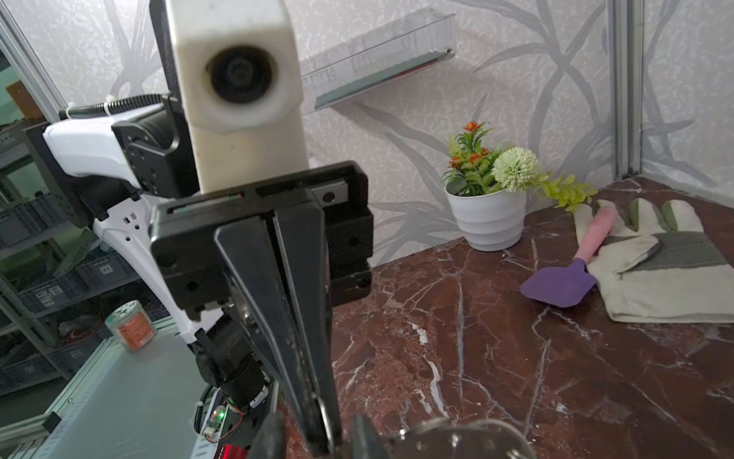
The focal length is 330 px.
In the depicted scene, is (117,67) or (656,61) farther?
(656,61)

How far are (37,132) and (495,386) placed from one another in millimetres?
575

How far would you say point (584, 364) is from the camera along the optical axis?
423 millimetres

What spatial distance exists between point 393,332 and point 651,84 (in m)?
0.609

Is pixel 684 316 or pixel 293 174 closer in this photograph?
pixel 293 174

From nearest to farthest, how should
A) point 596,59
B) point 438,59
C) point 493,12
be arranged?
1. point 438,59
2. point 493,12
3. point 596,59

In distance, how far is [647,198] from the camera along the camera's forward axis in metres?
0.649

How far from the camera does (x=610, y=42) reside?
688 mm

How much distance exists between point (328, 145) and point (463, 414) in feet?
1.654

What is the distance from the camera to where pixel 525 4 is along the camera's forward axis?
650 mm

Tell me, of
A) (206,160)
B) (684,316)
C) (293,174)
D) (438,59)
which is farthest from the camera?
(438,59)

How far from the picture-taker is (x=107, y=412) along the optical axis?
1.853 ft

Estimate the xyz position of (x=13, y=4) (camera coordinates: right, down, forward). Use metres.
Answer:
(-0.642, -0.387, 0.519)

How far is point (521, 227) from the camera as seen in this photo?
63.8 centimetres

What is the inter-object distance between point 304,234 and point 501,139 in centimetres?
69.6

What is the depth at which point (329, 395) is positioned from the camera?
102mm

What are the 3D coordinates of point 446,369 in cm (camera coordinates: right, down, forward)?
(10.1, 17.5, 46.4)

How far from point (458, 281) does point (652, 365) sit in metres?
0.254

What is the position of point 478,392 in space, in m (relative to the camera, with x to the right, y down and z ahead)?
(0.129, 0.184, 0.424)

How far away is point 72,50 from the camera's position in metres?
0.559

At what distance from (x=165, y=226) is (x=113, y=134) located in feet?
0.570

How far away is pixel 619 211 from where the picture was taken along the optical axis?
62.8 centimetres

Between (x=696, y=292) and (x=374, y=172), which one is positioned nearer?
(x=696, y=292)
